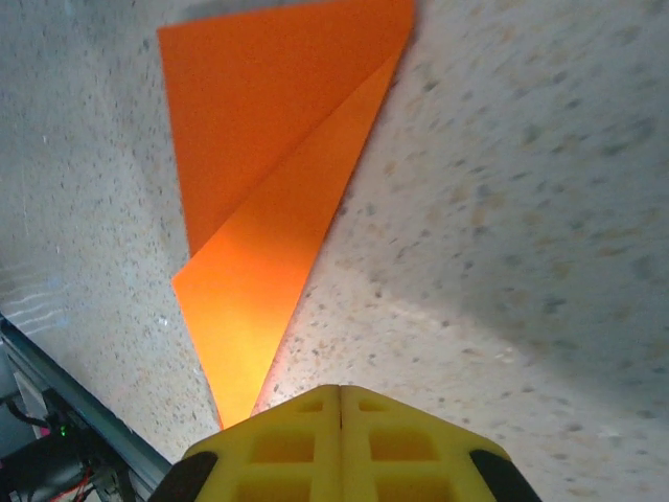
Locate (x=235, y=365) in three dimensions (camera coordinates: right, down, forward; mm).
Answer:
(-44, 48, 180)

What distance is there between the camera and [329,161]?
12.0cm

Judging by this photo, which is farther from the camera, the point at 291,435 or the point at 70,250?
the point at 70,250

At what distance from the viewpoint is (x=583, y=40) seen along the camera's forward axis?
0.075m

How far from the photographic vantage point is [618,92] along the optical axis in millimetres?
74

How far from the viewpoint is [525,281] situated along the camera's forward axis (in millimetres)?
95

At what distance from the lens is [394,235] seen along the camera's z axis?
114mm

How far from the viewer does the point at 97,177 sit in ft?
0.760

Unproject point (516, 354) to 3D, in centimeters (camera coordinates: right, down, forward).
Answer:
(4.5, 2.4, 10.0)

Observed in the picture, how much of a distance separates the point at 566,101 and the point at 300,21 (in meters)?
0.073

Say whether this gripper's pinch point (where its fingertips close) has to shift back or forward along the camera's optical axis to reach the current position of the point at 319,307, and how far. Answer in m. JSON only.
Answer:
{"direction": "forward", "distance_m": 0.049}

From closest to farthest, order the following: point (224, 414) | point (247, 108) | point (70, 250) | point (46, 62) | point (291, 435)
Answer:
1. point (291, 435)
2. point (247, 108)
3. point (224, 414)
4. point (46, 62)
5. point (70, 250)

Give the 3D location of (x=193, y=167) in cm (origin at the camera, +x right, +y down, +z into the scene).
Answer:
(-5.7, -3.5, 16.5)

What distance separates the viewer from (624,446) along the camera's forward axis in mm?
90

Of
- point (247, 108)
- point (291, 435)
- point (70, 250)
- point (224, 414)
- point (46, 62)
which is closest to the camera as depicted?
point (291, 435)

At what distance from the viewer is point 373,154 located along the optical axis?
0.111 m

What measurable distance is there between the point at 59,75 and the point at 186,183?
130mm

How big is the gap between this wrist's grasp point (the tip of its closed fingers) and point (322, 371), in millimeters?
59

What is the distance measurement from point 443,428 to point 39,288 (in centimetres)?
44.0

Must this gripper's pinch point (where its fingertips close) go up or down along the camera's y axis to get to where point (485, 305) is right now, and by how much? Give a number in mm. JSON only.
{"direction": "up", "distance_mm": 22}

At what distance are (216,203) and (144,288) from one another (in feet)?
0.334

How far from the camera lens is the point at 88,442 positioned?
0.401 meters

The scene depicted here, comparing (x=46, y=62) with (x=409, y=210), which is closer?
(x=409, y=210)

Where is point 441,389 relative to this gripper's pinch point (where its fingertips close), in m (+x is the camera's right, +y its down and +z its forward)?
(0.029, 0.004, 0.025)

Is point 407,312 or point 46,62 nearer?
point 407,312

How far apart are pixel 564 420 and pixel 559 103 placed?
0.239ft

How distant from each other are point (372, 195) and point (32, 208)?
0.336 meters
